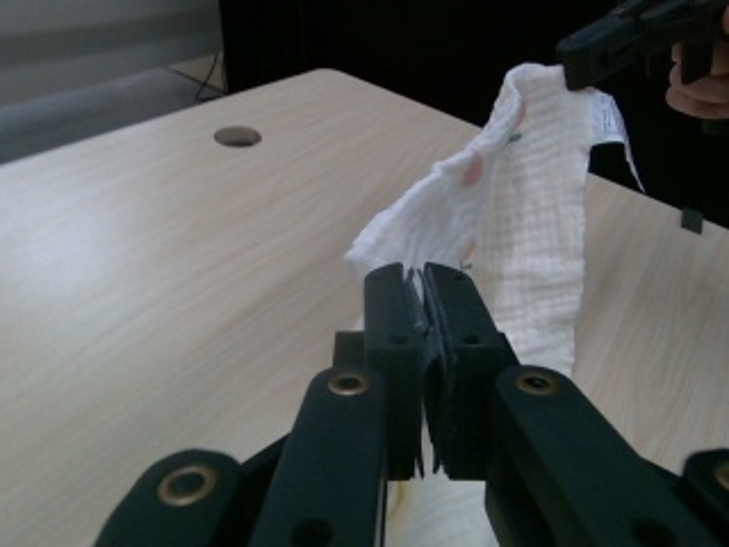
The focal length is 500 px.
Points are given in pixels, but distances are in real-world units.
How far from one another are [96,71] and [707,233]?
62.28 inches

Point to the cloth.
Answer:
[500, 215]

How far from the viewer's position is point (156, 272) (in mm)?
356

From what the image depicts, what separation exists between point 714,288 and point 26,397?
20.57 inches

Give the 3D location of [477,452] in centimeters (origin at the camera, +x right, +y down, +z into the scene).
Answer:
(1.6, 2.6, 7.2)

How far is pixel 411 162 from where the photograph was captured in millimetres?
528

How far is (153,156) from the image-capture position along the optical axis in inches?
18.60

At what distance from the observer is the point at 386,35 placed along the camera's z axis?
1.242m

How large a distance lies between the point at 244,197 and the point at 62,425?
24.0 cm

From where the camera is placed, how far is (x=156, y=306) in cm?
33.3

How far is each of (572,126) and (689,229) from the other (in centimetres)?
32.5

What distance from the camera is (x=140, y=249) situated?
37.3 cm

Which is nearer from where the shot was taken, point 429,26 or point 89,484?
point 89,484

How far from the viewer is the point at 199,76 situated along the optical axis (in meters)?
2.024

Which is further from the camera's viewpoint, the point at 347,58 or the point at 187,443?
the point at 347,58

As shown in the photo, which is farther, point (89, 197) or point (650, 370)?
point (89, 197)

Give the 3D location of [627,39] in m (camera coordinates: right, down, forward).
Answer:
(0.139, -0.123, 0.258)

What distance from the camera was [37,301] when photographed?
322 millimetres
